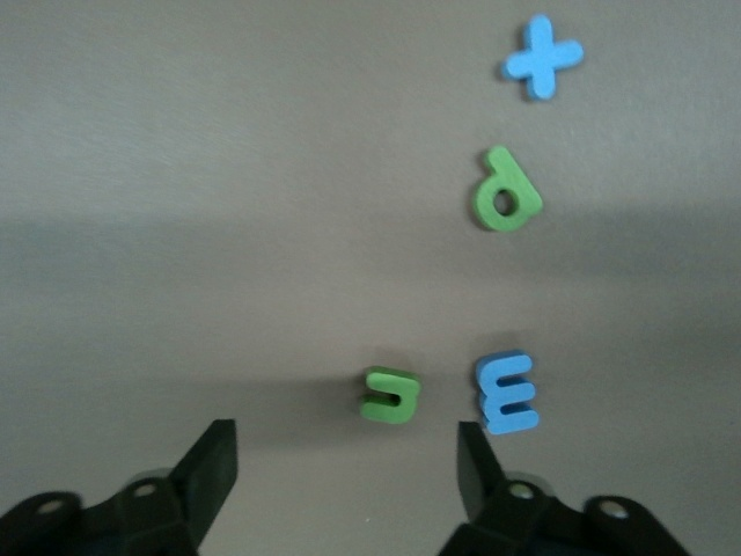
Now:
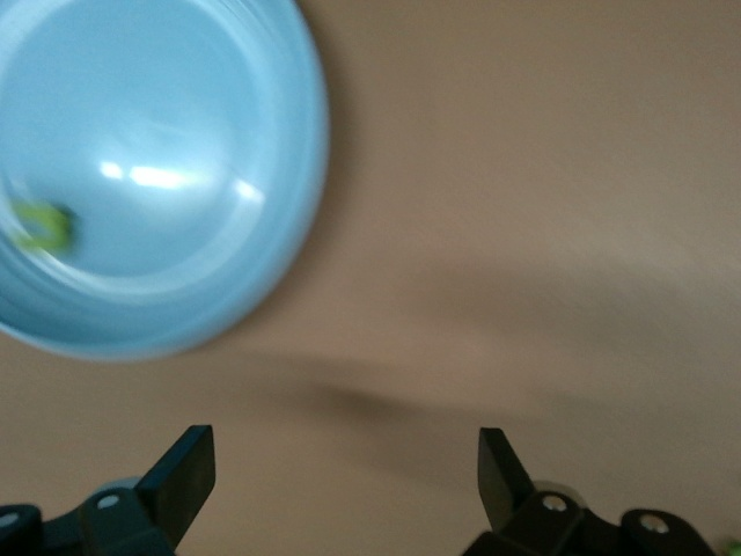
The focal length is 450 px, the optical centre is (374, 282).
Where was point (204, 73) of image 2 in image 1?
out of view
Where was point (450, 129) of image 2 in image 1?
out of view
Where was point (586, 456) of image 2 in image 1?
[297, 76]
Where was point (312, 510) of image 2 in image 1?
[0, 214]
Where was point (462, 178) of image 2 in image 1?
out of view
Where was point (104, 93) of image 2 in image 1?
out of view
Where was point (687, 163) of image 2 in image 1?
out of view
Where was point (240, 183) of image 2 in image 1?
out of view
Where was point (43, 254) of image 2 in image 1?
out of view
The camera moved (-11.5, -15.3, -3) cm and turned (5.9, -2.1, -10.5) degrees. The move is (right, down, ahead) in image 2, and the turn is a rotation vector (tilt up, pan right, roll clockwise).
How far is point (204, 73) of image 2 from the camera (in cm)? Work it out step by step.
Match in image 1: out of view, so can't triangulate
Depth by eye: about 20.6 cm
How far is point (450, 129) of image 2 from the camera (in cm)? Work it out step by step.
Match in image 1: out of view, so can't triangulate
Depth by eye: about 20.7 cm
